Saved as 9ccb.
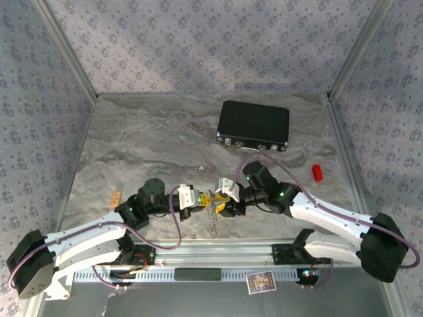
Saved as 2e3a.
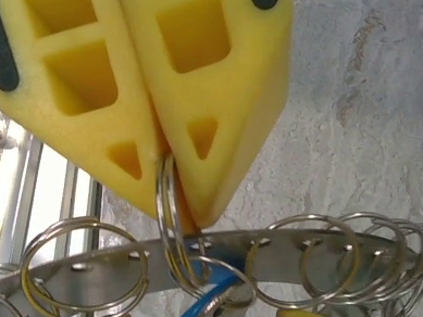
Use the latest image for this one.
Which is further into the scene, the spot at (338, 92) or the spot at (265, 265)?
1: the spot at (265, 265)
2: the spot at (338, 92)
2
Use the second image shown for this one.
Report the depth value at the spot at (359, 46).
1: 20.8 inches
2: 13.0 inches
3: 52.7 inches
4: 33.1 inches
2
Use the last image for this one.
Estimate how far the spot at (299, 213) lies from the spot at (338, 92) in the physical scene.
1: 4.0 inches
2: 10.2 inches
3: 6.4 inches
1
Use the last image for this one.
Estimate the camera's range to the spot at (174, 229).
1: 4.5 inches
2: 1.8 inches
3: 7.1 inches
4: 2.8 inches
4
